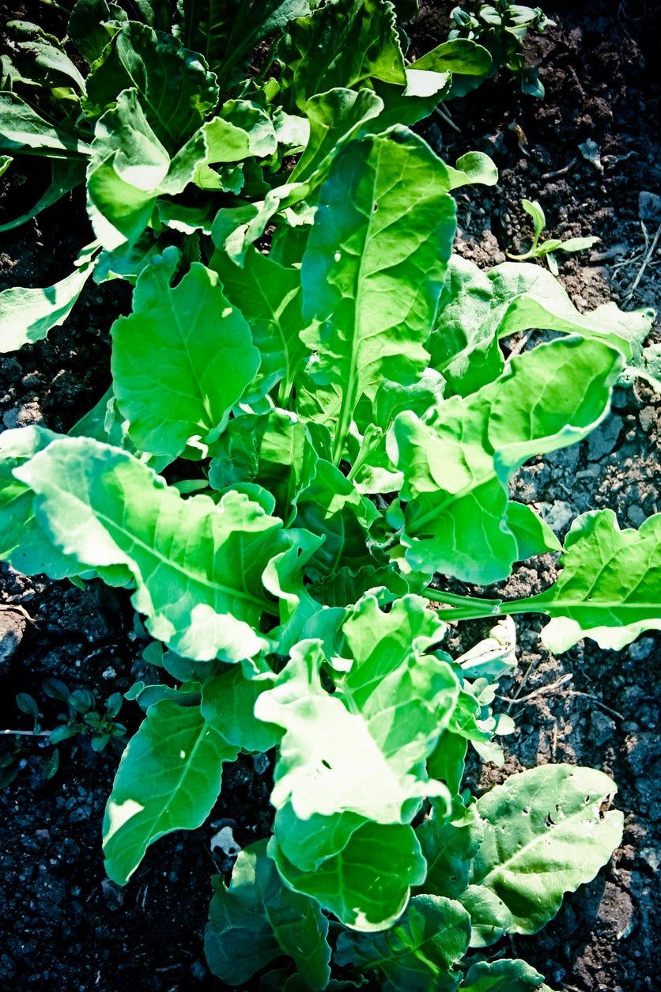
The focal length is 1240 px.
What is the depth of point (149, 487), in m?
0.512
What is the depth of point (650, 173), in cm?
76.9
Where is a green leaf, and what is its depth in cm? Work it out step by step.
Pixel: (375, 270)
Edge pixels: (337, 460), (402, 133)
Size in the image = √((402 - 337)² + (460 - 133)²) = 333 px
Physical size ≈ 15.0 cm
Distance = focal length · physical size / size in the image = 1240 · 15.0 / 333 = 55.9 cm
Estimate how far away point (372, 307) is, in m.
0.576
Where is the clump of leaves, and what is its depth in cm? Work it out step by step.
Pixel: (550, 242)
Edge pixels: (521, 206), (585, 250)
Size in the image = √((585 - 521)² + (250 - 206)²) = 78 px
Physical size ≈ 4.5 cm
Distance = focal length · physical size / size in the image = 1240 · 4.5 / 78 = 71.5 cm
